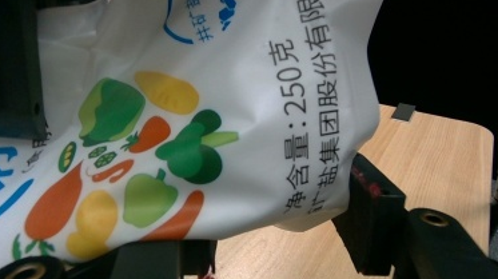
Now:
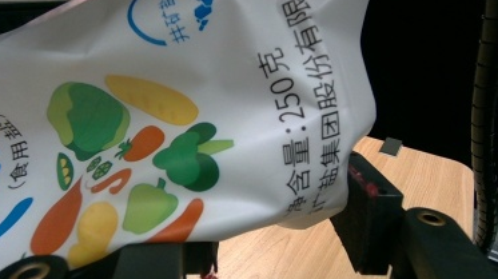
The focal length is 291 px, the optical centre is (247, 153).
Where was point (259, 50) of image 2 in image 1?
moved
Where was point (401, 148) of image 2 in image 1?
[414, 114]
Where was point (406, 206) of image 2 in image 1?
[419, 169]
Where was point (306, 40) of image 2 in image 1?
moved
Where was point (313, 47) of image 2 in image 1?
moved
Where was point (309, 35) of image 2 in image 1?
moved
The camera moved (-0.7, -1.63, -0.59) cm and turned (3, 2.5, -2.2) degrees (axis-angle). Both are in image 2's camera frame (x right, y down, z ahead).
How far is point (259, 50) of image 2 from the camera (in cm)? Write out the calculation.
Match in image 1: it moved, so can't triangulate
Depth ≈ 6.6 cm
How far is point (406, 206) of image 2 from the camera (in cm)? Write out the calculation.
Match in image 1: (419, 169)
Lens distortion: small
With the camera's turn undone = (419, 169) rotated by (-3, -2.5, 2.2) degrees = (402, 190)
Shift in y = 190 − 206 = -16 px
Pixels from centre = 190 − 153 = 37 px
Depth = (focal length × move down − pixels from centre × move ahead) / shift = (291 × (-1.63) − 37 × (-0.59)) / (-16) = (-474.33 − (-21.83)) / (-16) = -452.5 / (-16) = 28.3 cm
